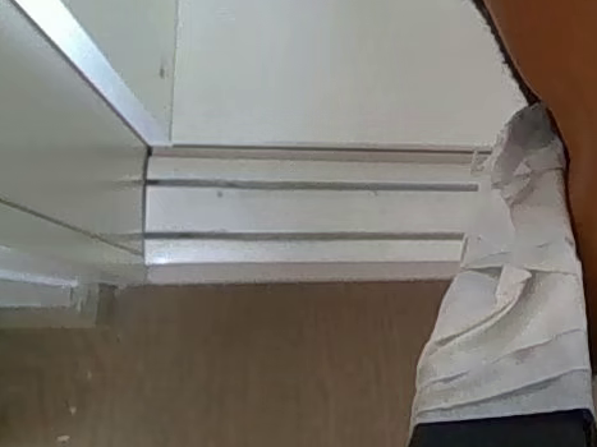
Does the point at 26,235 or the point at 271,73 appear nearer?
the point at 26,235

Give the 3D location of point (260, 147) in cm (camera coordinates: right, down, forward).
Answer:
(-2.8, -6.2, 69.2)

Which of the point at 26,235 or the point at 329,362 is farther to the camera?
the point at 329,362

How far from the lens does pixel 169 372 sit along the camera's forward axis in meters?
0.758

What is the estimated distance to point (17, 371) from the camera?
760 mm

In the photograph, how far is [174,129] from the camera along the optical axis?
69.3 cm

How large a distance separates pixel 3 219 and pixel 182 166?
0.296 metres

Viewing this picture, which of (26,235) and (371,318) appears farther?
(371,318)

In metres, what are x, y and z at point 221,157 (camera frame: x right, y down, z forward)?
(-0.057, -0.053, 0.692)

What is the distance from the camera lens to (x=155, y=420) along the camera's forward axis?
2.478 feet

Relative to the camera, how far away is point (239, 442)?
0.752 m

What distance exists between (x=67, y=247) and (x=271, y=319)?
0.935ft

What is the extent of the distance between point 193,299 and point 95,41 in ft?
1.139

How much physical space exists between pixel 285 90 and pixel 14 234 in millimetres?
324

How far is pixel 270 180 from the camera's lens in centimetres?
69.2

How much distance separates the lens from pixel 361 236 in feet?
2.259

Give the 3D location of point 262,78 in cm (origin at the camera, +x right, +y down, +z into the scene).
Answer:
(-2.6, -11.9, 69.7)

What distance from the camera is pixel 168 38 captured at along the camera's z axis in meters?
0.660

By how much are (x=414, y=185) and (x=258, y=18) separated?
18.8 cm

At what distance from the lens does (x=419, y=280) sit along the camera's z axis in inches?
29.77

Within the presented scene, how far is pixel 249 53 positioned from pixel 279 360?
266 millimetres
